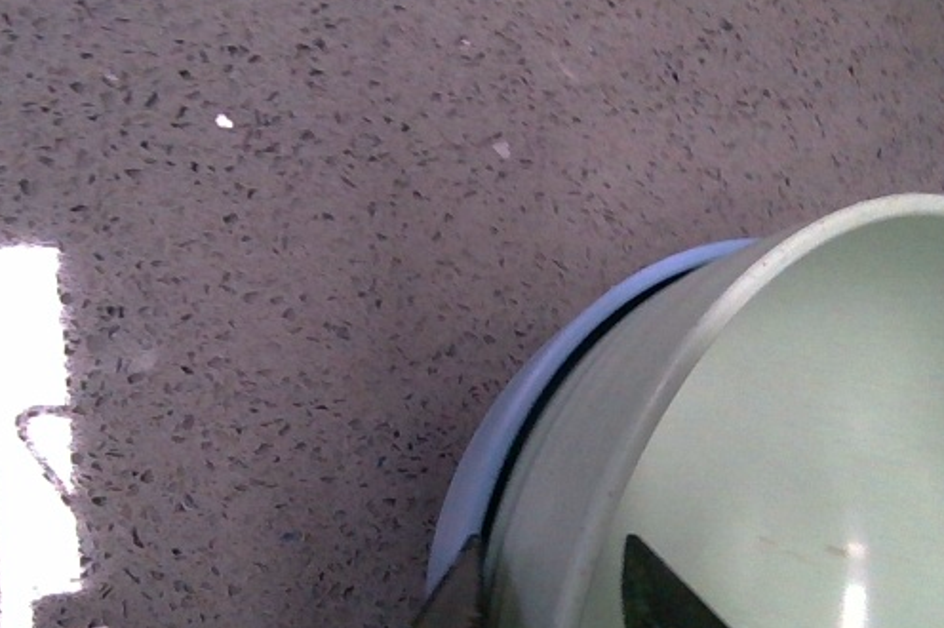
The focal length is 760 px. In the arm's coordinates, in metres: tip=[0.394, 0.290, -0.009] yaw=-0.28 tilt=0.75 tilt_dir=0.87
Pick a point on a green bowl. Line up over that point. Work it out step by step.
Green bowl: pixel (855, 491)
Spot straight below the gripper: (534, 553)
Gap right in the image: about 0.096 m
Gap up in the image: about 0.010 m
Image right, in the arm's axes = (cos(yaw), sin(yaw)) = (cos(-0.28), sin(-0.28)) = (0.961, -0.276)
Image up, in the arm's axes = (-sin(yaw), cos(yaw)) = (0.276, 0.961)
Move = gap right * image right + gap up * image up = 0.096 * (0.961, -0.276) + 0.010 * (0.276, 0.961) = (0.095, -0.017) m
Target = tip + move = (0.394, 0.290) + (0.095, -0.017) = (0.489, 0.273) m
Length of the move = sqrt(0.095^2 + (-0.017)^2) = 0.097 m
Already lined up (within 0.02 m)? 0.097 >= 0.02, so no
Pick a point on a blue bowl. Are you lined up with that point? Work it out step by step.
Blue bowl: pixel (512, 434)
Spot straight below the gripper: (534, 553)
Gap right in the image: about 0.000 m
Gap up in the image: about 0.017 m
Image right, in the arm's axes = (cos(yaw), sin(yaw)) = (cos(-0.28), sin(-0.28)) = (0.961, -0.276)
Image up, in the arm's axes = (-sin(yaw), cos(yaw)) = (0.276, 0.961)
Move = gap right * image right + gap up * image up = 0.000 * (0.961, -0.276) + 0.017 * (0.276, 0.961) = (0.005, 0.016) m
Target = tip + move = (0.394, 0.290) + (0.005, 0.016) = (0.399, 0.306) m
Length of the move = sqrt(0.005^2 + 0.016^2) = 0.017 m
Lined up (within 0.02 m)? 0.017 < 0.02, so yes
